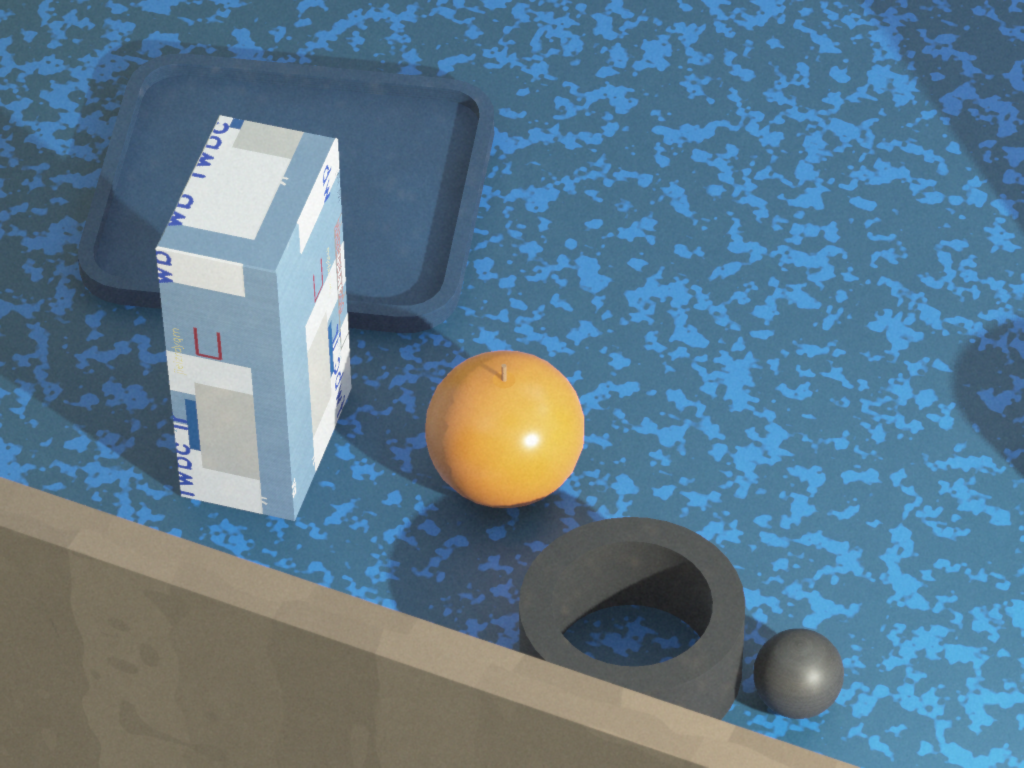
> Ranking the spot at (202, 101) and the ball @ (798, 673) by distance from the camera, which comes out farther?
the spot at (202, 101)
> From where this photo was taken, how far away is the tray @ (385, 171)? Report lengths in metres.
2.24m
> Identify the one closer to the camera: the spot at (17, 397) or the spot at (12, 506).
the spot at (12, 506)
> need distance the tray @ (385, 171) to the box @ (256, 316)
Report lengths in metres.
0.28m
